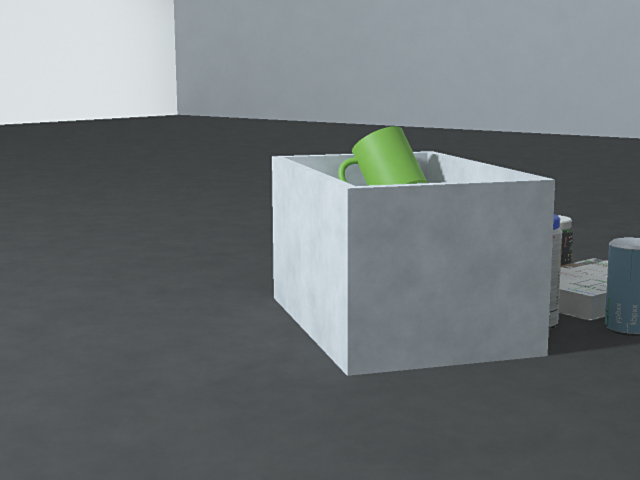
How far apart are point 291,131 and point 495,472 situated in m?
4.211

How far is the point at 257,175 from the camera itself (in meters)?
3.010

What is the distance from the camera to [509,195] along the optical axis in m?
1.094

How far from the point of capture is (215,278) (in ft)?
5.149

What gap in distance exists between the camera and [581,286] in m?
1.353

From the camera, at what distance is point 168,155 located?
144.86 inches

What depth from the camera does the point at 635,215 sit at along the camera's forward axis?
219.5 cm

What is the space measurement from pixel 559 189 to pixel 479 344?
5.349 ft

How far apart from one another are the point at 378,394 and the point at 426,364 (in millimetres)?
109

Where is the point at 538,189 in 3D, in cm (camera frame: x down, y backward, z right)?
(-6.0, -110.3, 26.0)

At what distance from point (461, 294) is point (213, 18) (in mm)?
5454

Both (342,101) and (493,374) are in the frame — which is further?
(342,101)

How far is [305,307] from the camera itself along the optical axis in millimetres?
1251

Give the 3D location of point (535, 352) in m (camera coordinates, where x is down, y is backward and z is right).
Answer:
(0.139, -1.142, 0.266)

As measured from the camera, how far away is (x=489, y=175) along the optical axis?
4.081 feet

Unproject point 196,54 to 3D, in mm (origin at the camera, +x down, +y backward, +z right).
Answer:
(-1286, -6415, -856)

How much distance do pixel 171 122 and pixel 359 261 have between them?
15.912 ft

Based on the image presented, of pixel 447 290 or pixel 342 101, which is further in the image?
pixel 342 101

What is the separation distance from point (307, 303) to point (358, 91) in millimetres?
4386

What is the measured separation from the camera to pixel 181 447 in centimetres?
87.9
